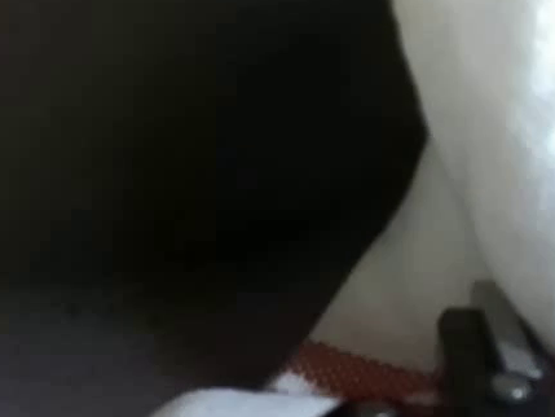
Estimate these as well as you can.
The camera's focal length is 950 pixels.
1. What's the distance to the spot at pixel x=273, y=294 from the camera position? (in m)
~0.194 m
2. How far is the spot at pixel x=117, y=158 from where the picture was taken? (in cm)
~17.5 cm
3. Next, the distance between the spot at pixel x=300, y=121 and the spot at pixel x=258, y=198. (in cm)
~2.0 cm
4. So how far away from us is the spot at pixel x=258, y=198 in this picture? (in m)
~0.186 m
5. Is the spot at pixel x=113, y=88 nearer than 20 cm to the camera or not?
yes
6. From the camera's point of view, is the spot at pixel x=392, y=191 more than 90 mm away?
yes
